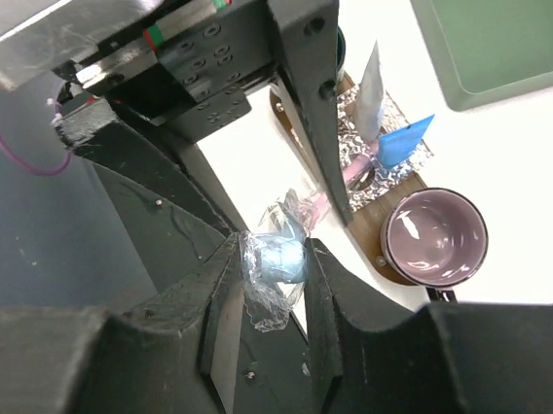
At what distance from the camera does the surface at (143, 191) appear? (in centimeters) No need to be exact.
50 centimetres
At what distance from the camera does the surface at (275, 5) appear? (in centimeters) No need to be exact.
12 centimetres
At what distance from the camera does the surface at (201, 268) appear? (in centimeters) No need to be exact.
11 centimetres
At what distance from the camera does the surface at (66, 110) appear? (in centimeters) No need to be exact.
12 centimetres
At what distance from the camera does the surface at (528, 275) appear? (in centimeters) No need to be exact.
43 centimetres
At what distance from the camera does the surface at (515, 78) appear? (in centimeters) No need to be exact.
45 centimetres
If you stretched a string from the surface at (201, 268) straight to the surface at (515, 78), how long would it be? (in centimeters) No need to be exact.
50 centimetres
